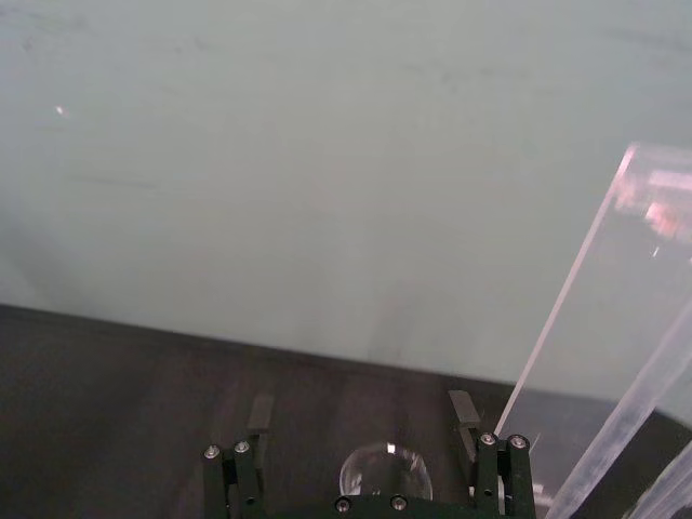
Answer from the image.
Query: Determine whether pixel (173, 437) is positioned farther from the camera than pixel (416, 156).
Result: no
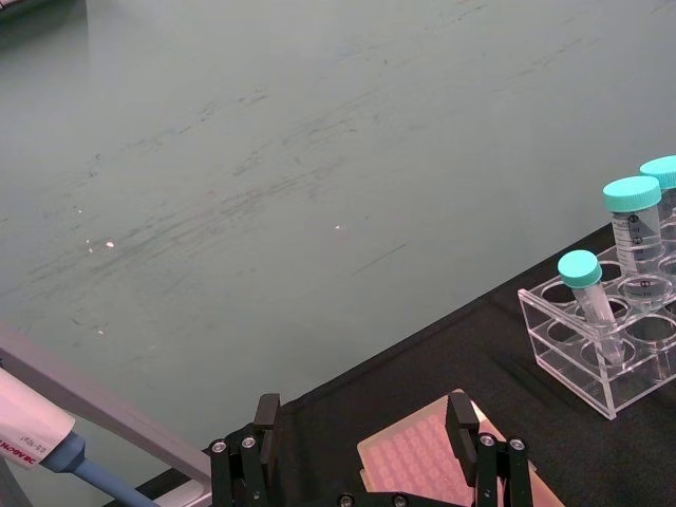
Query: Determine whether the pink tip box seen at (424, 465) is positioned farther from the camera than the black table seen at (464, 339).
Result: no
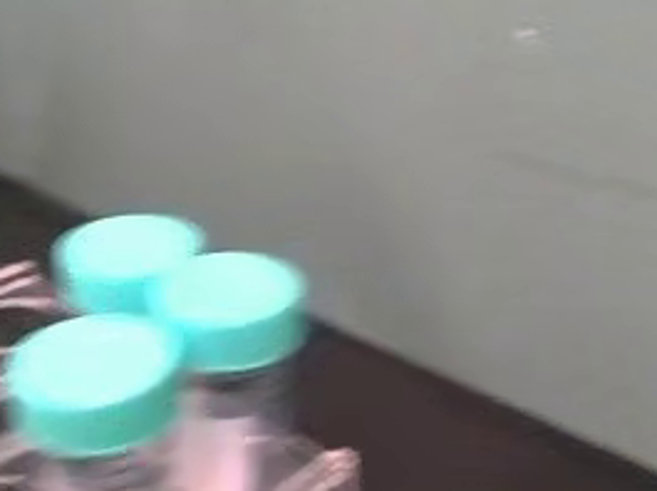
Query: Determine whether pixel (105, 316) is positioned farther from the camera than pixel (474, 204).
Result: no
